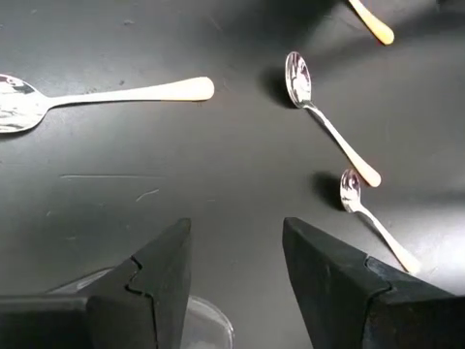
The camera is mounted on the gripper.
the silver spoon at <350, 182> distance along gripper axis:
18cm
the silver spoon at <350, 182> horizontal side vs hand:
Right
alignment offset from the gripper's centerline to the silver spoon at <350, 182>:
Right by 12cm and down by 5cm
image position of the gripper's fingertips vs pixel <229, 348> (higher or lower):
Higher
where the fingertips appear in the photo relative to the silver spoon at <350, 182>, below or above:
Below
